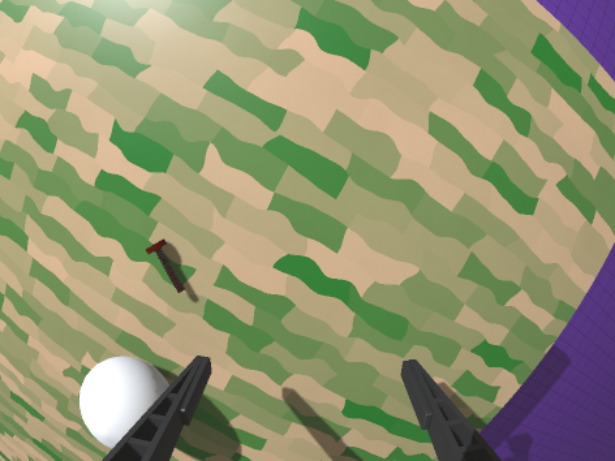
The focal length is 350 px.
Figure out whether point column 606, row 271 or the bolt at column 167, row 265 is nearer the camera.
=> the bolt at column 167, row 265
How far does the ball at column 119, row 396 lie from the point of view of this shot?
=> 4.6 in
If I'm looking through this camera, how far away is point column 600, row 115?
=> 5.0 in
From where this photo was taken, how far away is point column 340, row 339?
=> 5.9 in
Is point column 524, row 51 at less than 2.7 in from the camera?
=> no
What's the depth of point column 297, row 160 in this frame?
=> 5.4 in
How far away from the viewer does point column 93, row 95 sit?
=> 5.2 in
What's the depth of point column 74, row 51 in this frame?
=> 5.0 in
